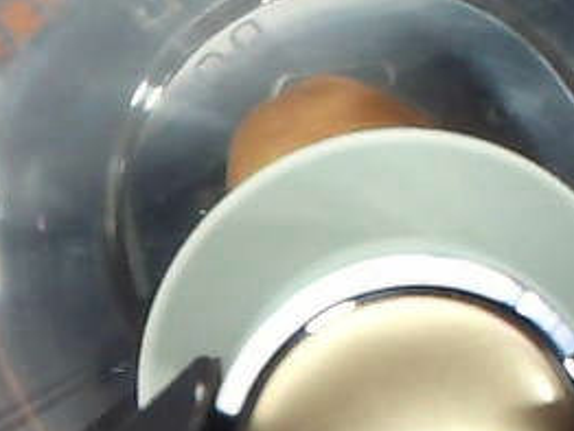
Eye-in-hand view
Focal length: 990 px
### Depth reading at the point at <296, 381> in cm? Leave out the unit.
9.3

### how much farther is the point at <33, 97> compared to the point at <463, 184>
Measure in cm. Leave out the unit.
11.8

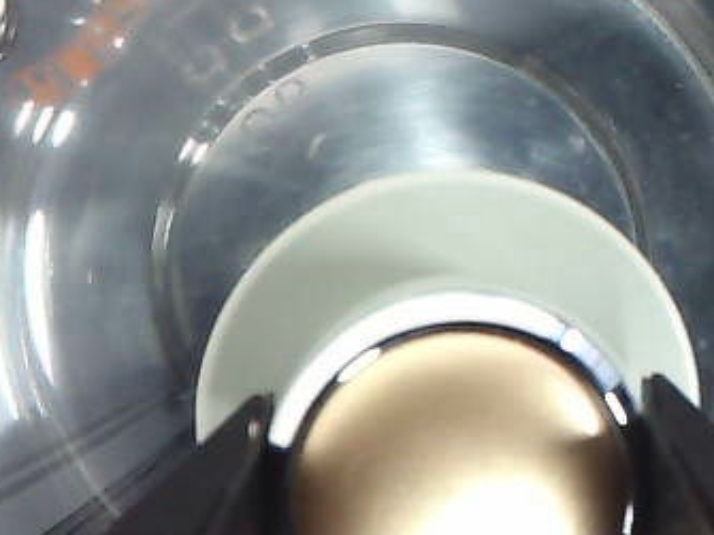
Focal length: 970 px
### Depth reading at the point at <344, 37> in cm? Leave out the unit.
25.3

